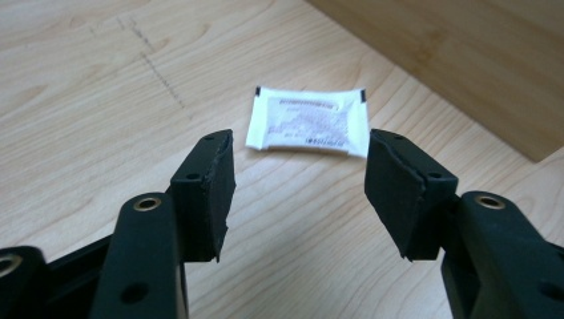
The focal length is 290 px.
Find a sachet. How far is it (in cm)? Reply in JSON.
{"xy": [306, 120], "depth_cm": 16.3}
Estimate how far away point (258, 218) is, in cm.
13.9
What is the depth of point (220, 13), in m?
0.227
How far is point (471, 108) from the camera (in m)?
0.176
